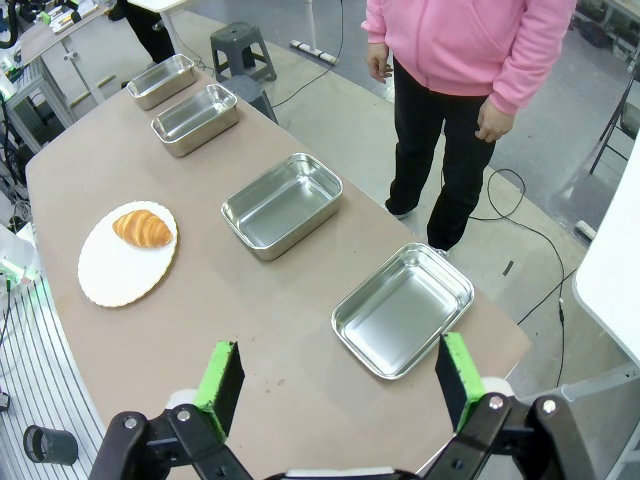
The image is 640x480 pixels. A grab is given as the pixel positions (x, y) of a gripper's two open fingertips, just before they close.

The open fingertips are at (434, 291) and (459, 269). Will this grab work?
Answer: Yes

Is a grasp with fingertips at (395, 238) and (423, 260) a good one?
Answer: No

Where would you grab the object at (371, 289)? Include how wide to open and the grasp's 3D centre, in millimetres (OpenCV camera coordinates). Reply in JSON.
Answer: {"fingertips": [[371, 264], [394, 293]], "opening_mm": 57, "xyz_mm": [91, 46, 523]}

